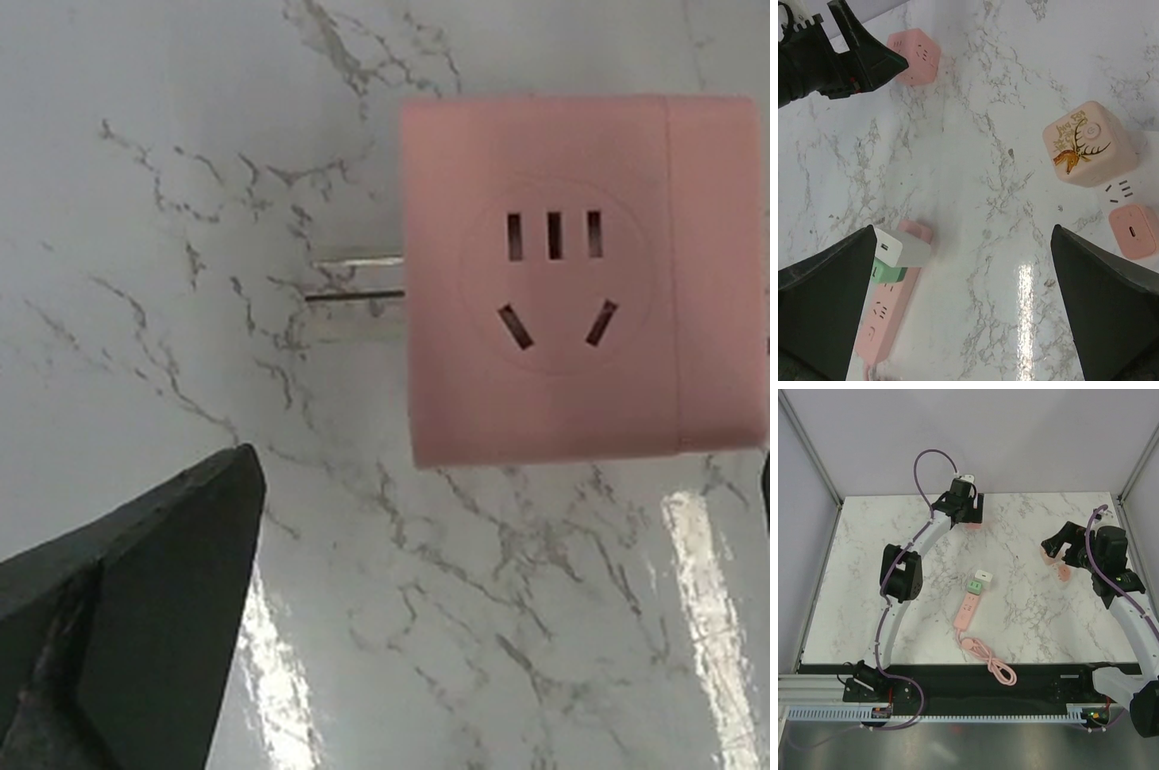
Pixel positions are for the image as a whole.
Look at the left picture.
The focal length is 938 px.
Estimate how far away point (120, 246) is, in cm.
20.0
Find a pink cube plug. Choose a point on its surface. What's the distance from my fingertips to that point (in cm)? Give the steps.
Where the fingertips would meet: at (511, 471), depth ≈ 14.9 cm
Pink cube plug: at (581, 280), depth ≈ 14.8 cm
Ahead = object depth - fingertip depth = 14.8 - 14.9 = -0.1 cm
Right of the fingertips ≈ 1.1 cm
Down from the fingertips ≈ -3.0 cm
Total distance = sqrt(ahead^2 + right^2 + down^2) = sqrt((-0.1)^2 + 1.1^2 + (-3.0)^2) = 3.2 cm
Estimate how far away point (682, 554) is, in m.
0.21
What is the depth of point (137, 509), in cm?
11.5
